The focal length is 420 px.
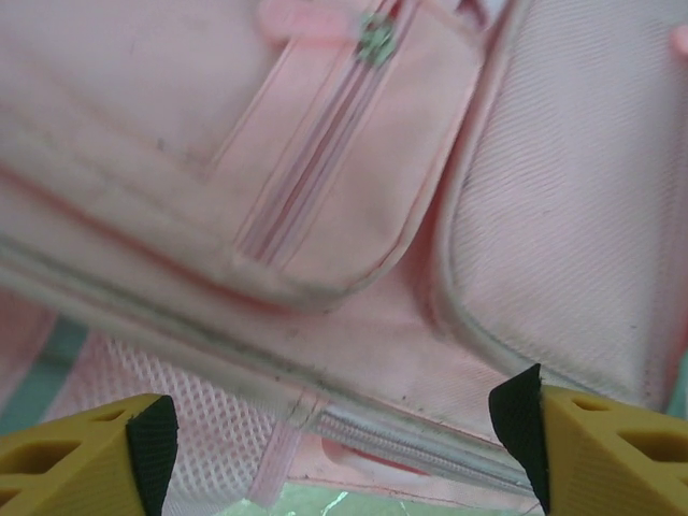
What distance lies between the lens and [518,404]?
93 mm

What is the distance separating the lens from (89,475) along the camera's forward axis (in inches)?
2.53

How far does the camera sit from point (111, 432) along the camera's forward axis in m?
0.07

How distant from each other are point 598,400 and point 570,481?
17 mm

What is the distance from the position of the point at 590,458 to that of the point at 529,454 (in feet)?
0.07

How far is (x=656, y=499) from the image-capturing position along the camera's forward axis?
55 millimetres

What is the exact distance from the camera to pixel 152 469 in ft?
0.28

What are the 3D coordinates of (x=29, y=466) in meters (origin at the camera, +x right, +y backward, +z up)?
(-0.053, -0.071, -0.036)

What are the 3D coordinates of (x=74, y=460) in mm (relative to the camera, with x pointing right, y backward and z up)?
(-41, -65, -32)

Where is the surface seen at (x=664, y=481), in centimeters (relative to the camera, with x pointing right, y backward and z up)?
(4.4, -5.6, -3.1)

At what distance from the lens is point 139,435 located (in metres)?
0.08

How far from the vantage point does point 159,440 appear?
87 millimetres

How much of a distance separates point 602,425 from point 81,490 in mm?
85

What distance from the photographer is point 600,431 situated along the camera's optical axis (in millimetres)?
69

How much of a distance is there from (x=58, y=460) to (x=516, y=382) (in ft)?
0.30

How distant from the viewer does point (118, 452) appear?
0.237 feet
